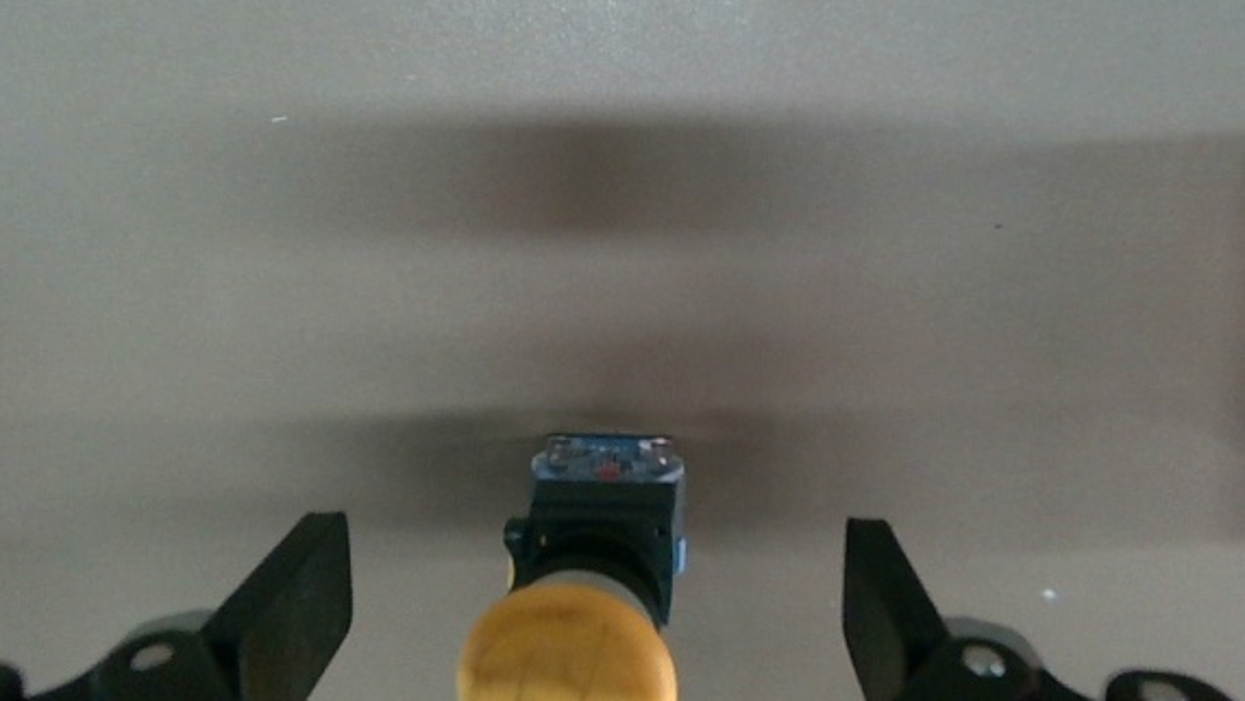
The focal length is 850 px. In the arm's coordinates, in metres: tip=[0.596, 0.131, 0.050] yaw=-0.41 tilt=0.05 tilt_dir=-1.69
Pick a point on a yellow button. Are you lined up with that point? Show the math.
Yellow button: pixel (571, 684)
Spot straight below the gripper: (605, 540)
Offset right in the picture: about -0.005 m
Offset up in the picture: about -0.012 m
Picture right, in the arm's axes = (cos(yaw), sin(yaw)) = (cos(-0.41), sin(-0.41)) = (0.917, -0.399)
Picture up, in the arm's axes = (-sin(yaw), cos(yaw)) = (0.399, 0.917)
Move = offset right * picture right + offset up * picture up = -0.005 * (0.917, -0.399) + (-0.012) * (0.399, 0.917) = (-0.009, -0.009) m
New position = tip + move = (0.596, 0.131) + (-0.009, -0.009) = (0.587, 0.122) m
Length of the move = sqrt((-0.009)^2 + (-0.009)^2) = 0.013 m
Lined up (within 0.02 m)? 0.013 < 0.02, so yes
